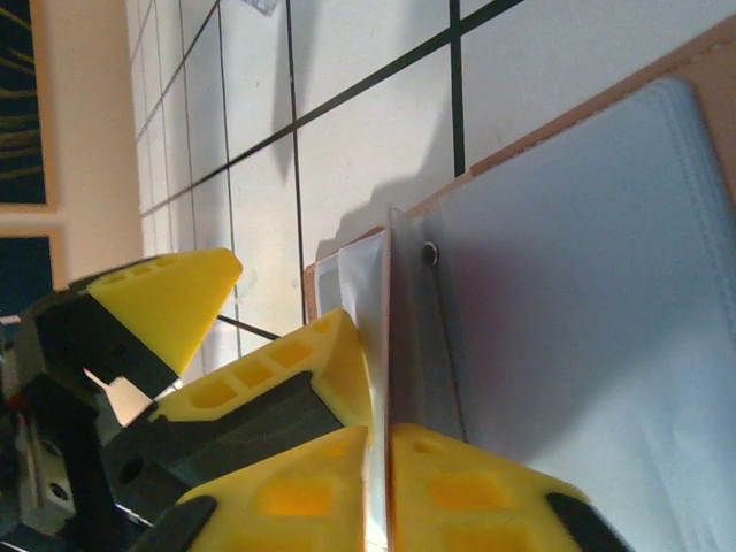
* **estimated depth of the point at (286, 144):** 20.8 cm
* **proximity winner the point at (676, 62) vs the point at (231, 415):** the point at (676, 62)
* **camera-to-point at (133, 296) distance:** 19.4 cm
